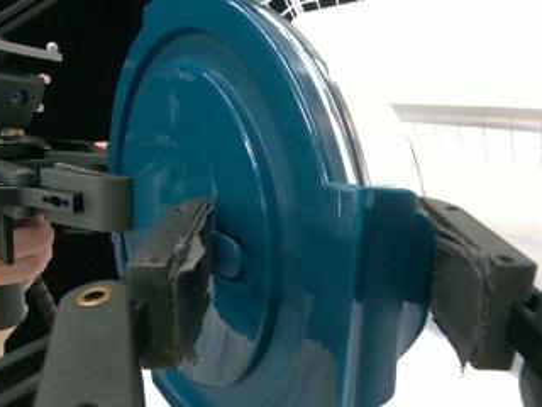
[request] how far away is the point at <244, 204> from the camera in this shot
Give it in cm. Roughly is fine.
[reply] 9 cm
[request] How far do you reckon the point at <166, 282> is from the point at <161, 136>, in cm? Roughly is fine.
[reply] 10 cm
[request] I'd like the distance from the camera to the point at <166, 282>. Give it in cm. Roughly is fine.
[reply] 7 cm
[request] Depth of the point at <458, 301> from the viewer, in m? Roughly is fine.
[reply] 0.08 m
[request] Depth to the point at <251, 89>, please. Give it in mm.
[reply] 91 mm
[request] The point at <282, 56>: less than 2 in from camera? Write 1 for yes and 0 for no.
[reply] 0
